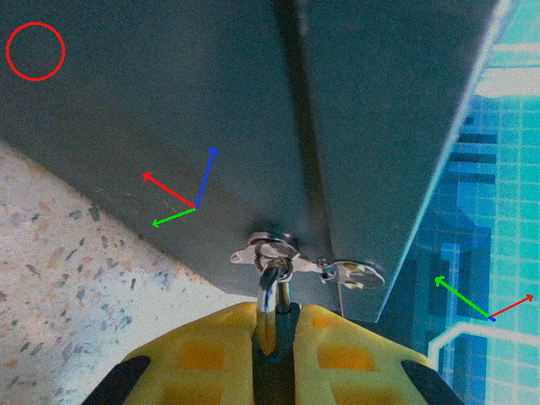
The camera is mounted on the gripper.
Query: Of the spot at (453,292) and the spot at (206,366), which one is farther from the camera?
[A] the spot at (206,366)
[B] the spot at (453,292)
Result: B
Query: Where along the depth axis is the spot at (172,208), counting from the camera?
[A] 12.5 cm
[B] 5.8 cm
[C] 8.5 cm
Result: C
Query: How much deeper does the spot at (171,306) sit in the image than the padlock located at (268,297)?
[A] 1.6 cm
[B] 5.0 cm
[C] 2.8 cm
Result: B
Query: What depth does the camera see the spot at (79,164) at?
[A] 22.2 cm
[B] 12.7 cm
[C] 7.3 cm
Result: C
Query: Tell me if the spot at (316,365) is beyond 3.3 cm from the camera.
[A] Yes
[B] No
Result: A
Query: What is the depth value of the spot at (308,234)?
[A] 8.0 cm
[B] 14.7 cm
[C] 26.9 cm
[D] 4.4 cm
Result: A
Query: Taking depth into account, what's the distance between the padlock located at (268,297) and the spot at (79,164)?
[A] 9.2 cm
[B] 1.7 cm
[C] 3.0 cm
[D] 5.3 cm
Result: D
